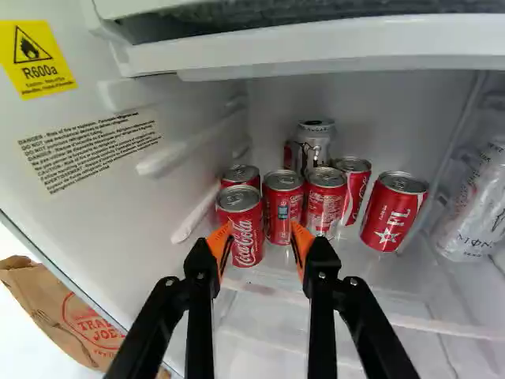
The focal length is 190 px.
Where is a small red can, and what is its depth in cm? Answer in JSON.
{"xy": [282, 185], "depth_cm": 24.3}
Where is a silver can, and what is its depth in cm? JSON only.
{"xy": [467, 232], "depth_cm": 22.3}
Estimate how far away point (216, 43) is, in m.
0.107
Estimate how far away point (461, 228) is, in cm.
22.7
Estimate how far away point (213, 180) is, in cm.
27.3
